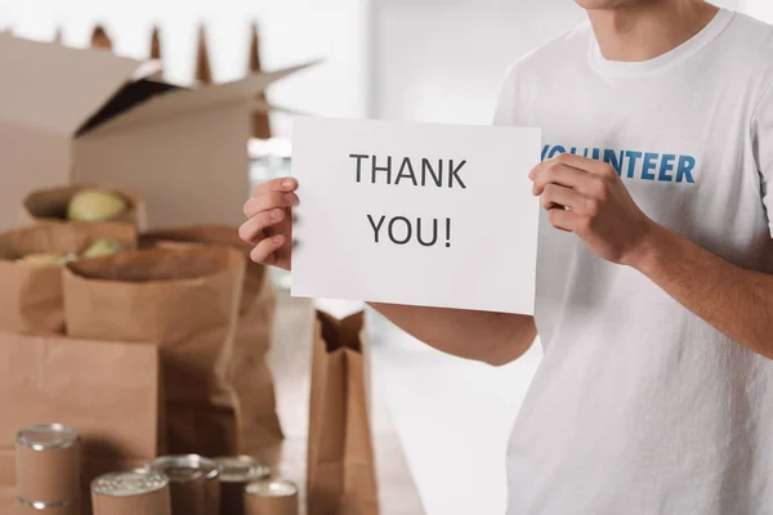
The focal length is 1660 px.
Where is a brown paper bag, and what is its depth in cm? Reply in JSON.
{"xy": [245, 341], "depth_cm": 236.9}
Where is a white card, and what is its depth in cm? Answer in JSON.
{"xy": [416, 214], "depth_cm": 178.4}
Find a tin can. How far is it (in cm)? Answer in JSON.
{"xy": [48, 465], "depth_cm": 186.9}
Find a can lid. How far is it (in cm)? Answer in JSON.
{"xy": [129, 483], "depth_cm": 184.1}
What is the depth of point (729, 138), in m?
1.71
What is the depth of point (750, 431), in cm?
179.2
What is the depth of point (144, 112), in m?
2.68
